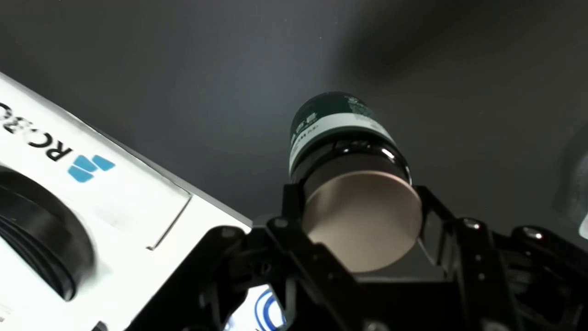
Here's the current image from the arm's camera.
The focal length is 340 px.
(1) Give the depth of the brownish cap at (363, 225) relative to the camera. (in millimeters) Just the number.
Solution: 154
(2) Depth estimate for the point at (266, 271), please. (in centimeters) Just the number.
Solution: 11.8
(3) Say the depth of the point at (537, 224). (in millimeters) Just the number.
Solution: 401
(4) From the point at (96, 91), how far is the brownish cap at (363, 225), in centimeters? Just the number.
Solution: 38.5
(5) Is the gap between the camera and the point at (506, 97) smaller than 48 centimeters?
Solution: yep
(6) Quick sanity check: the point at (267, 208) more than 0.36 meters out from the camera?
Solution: yep
